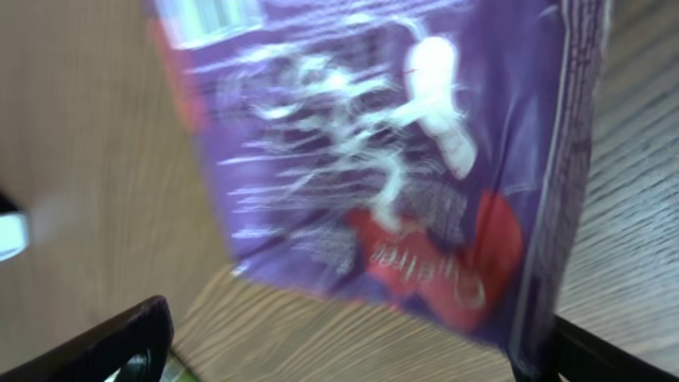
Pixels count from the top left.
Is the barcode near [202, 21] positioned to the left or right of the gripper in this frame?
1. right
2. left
2
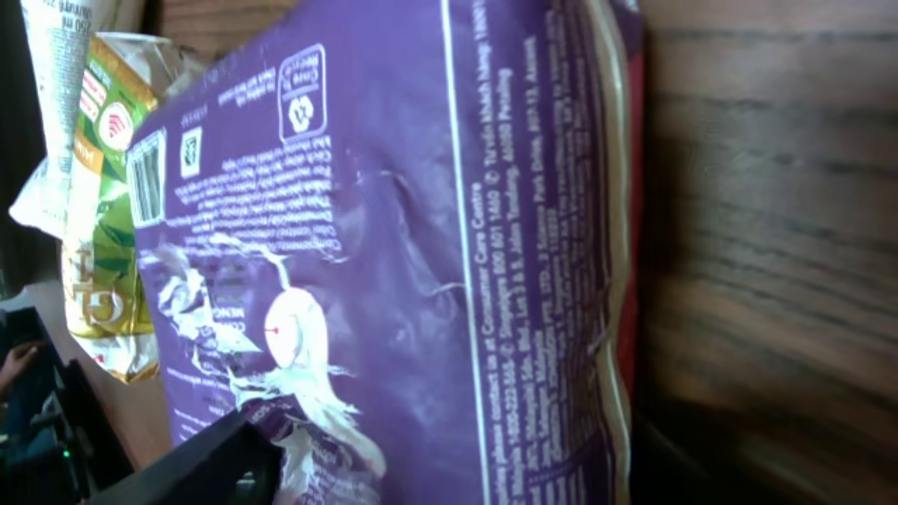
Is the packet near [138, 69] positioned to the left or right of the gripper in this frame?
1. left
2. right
1
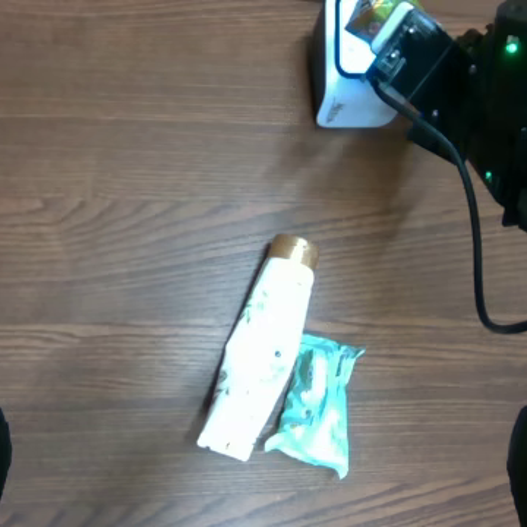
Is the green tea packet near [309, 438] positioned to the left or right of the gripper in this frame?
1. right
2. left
1
